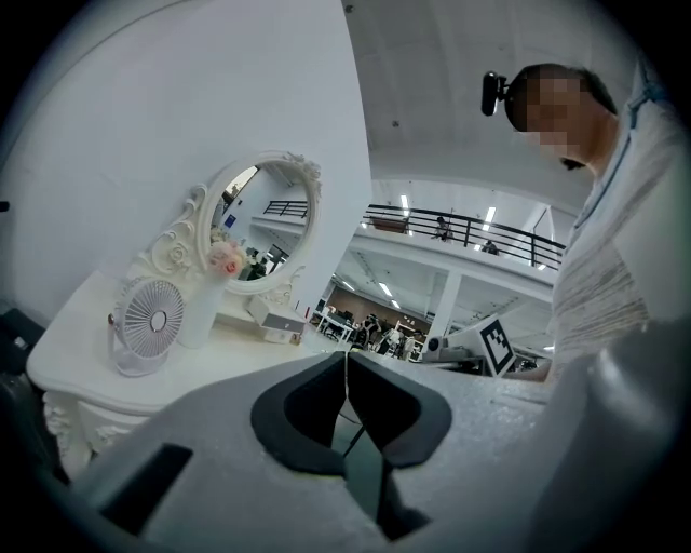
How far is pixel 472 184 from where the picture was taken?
3.186 m

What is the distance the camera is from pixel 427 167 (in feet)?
11.883

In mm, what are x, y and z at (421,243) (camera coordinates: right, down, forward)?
(1433, -567, 2893)

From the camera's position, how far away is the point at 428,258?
276.6 cm

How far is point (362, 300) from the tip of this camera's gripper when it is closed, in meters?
5.682

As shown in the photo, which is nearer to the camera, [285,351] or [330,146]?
[285,351]

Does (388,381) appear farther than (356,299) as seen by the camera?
No

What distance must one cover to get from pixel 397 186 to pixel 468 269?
3464 mm

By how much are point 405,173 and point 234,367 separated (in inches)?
203.76

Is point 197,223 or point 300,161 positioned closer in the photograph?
point 197,223

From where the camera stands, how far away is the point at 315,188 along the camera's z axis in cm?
77.1

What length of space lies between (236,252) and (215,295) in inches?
5.14

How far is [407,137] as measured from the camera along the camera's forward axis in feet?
10.932

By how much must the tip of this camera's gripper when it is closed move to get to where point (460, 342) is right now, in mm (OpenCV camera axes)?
(131, 31, 56)

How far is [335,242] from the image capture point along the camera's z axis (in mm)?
1077

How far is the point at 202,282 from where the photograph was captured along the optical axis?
0.347m

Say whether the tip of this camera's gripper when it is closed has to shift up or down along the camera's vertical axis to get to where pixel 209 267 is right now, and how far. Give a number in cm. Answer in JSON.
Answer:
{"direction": "up", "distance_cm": 6.9}

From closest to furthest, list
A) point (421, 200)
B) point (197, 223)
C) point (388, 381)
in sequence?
point (388, 381) < point (197, 223) < point (421, 200)

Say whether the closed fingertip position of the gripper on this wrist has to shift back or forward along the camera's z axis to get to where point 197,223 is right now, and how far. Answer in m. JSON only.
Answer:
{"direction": "forward", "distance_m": 0.305}

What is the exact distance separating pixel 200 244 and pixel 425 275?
370.3 centimetres

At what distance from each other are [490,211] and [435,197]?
1.617 m

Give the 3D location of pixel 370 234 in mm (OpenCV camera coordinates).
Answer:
(549, -843, 3475)

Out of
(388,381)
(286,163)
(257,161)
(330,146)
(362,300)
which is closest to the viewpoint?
(388,381)

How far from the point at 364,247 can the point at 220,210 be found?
10.484 ft

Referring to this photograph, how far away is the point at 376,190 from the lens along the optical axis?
502.2 centimetres

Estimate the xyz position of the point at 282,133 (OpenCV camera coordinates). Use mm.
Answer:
(-273, -605, 550)

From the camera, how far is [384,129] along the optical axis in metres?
3.379
